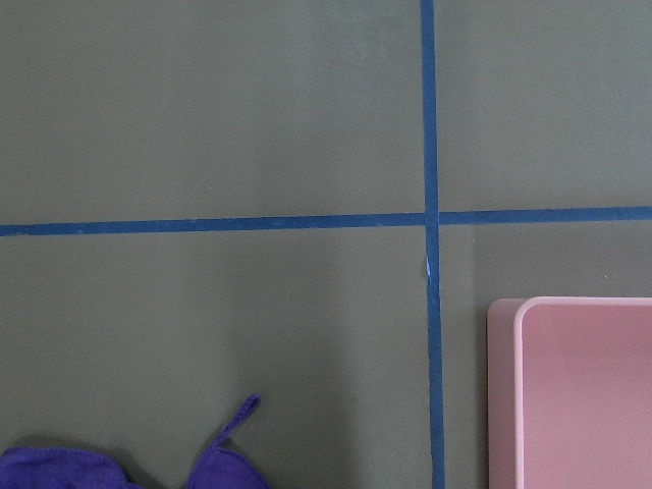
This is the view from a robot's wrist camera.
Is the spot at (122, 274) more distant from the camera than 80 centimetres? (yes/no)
No.
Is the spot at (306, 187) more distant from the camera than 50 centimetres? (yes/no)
No.
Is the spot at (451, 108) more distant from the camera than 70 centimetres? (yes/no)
No.
